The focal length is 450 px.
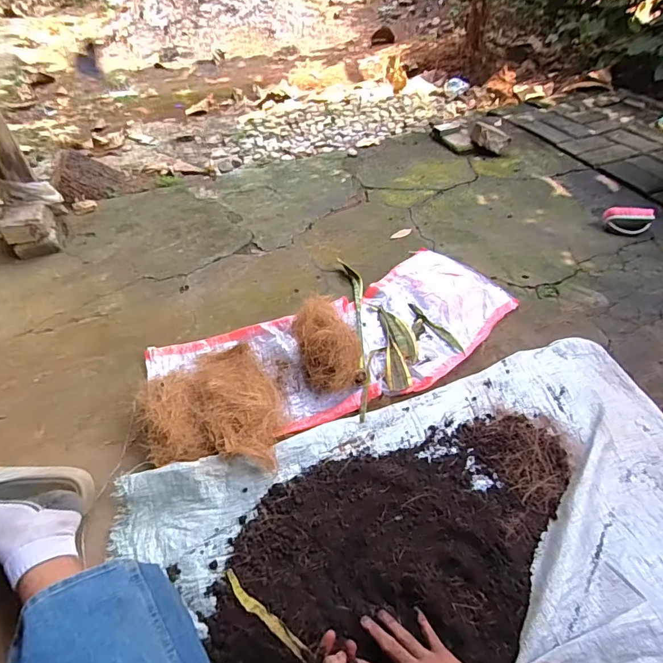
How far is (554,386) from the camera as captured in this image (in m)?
0.843

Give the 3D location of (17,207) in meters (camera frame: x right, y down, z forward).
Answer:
(-0.875, -0.347, 1.317)

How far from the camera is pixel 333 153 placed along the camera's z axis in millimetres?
1811

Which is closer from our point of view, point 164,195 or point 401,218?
point 401,218

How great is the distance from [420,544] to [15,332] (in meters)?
1.010

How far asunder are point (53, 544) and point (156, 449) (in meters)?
0.173

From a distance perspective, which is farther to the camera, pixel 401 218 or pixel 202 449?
pixel 401 218

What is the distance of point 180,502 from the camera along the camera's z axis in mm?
721

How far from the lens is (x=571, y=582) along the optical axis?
584 millimetres

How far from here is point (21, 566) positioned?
59.6 cm

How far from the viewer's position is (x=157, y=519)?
706mm

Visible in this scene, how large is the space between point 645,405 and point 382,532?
1.807 ft

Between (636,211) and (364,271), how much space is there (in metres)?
0.835

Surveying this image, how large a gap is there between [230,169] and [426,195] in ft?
2.555

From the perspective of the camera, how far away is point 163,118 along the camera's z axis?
92.20 inches

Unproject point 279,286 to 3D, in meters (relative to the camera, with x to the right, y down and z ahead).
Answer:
(-0.129, -0.115, 1.147)

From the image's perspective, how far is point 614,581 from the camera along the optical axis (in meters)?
0.592

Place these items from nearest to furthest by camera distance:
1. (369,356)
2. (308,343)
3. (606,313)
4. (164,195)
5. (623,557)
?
1. (623,557)
2. (308,343)
3. (369,356)
4. (606,313)
5. (164,195)

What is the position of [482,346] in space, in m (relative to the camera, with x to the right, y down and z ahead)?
(0.329, 0.032, 0.947)

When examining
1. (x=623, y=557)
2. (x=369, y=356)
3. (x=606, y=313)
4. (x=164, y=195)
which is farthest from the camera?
(x=164, y=195)

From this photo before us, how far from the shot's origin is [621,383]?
0.837m

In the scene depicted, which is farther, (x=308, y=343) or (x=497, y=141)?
(x=497, y=141)

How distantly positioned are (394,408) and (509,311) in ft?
1.334
